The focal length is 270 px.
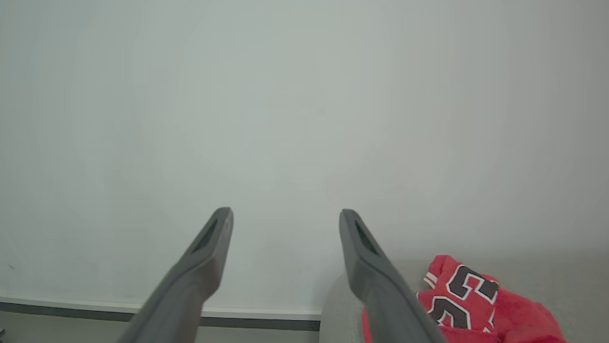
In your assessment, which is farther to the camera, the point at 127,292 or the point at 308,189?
the point at 127,292

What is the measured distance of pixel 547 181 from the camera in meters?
0.577

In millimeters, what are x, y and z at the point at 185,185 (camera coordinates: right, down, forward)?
(-271, 31, 596)

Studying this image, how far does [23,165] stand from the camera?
1.915 ft

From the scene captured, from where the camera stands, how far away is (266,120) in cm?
55.1

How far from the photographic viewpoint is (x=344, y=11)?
49.3 centimetres

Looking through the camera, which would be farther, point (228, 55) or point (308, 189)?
point (308, 189)

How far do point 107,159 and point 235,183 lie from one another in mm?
291

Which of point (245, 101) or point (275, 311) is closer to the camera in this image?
point (245, 101)

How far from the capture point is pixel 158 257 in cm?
65.8

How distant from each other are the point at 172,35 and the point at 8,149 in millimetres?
492

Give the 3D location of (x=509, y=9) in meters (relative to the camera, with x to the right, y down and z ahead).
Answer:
(0.342, -0.271, 0.482)

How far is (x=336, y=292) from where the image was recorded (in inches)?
19.36

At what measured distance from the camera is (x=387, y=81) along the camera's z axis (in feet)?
1.727

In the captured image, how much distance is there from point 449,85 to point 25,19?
819mm

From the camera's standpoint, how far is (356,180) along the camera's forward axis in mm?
588

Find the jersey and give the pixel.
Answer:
[467, 305]

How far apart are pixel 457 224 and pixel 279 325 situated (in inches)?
21.00
